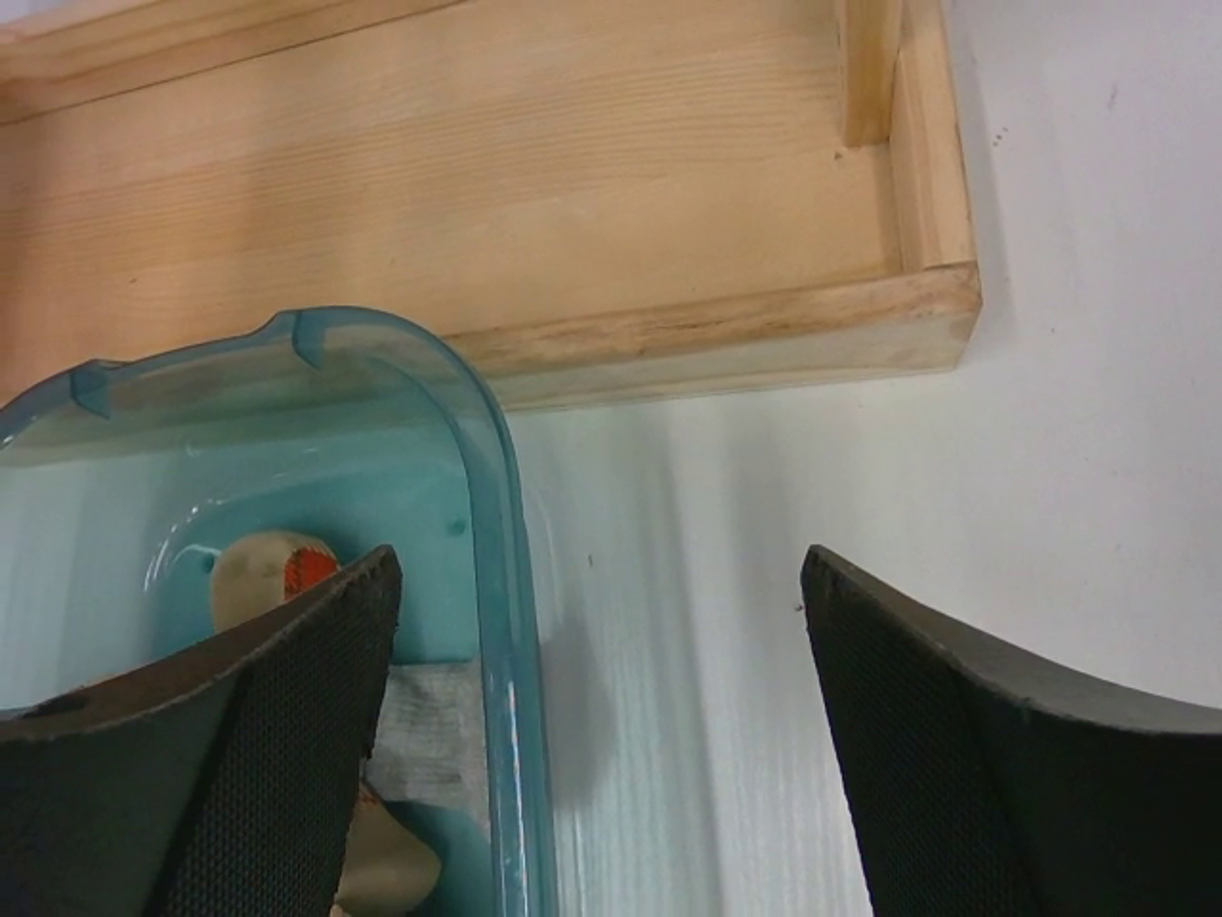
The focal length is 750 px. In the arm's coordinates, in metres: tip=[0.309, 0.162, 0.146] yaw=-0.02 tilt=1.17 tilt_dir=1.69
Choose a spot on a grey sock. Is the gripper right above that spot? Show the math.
Grey sock: pixel (430, 753)
Where the gripper would land: (712, 616)
Gap right in the image ≈ -0.102 m
Gap up in the image ≈ -0.048 m
Image right, in the arm's axes = (cos(yaw), sin(yaw)) = (cos(-0.02), sin(-0.02)) = (1.000, -0.020)
Image up, in the arm's axes = (-sin(yaw), cos(yaw)) = (0.020, 1.000)
Move = gap right * image right + gap up * image up = -0.102 * (1.000, -0.020) + (-0.048) * (0.020, 1.000) = (-0.103, -0.046) m
Goal = tip + move = (0.309, 0.162) + (-0.103, -0.046) = (0.206, 0.116) m
Distance to move = sqrt((-0.103)^2 + (-0.046)^2) = 0.113 m
Lined up (within 0.02 m)? 0.113 >= 0.02, so no
